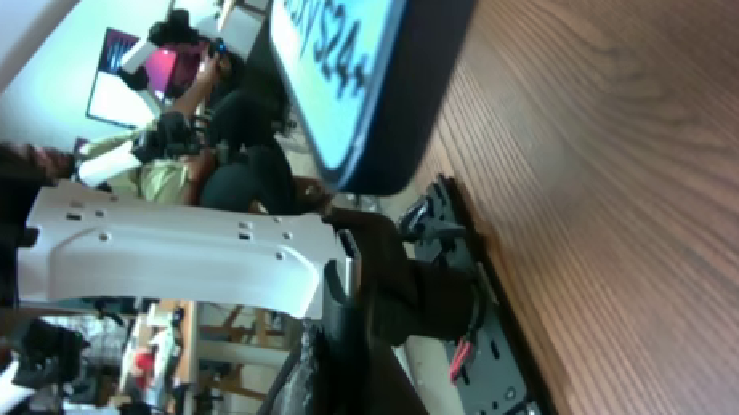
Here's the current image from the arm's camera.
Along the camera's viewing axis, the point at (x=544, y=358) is 16 inches out.
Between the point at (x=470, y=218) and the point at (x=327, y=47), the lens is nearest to the point at (x=327, y=47).
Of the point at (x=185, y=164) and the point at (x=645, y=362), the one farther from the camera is the point at (x=185, y=164).
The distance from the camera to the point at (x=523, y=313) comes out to 17 inches.
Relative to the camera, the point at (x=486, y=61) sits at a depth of 22 inches.
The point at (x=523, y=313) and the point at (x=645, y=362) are 4 inches apart.
